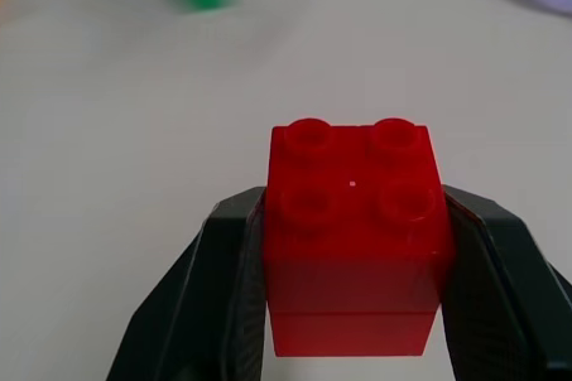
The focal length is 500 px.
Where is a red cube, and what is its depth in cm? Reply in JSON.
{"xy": [351, 235], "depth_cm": 8.0}
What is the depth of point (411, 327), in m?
0.094
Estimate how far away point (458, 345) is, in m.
0.078
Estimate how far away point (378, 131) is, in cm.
9.2
